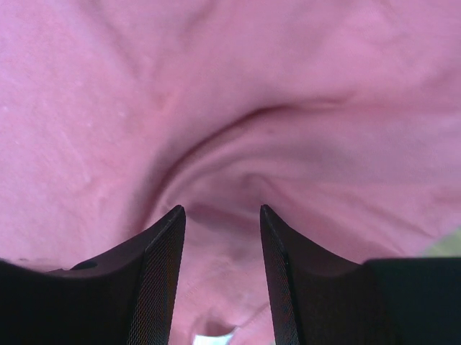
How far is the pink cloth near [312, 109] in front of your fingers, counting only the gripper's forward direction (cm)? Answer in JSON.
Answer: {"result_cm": 3.4}
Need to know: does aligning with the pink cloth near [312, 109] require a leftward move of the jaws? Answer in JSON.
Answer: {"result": false}
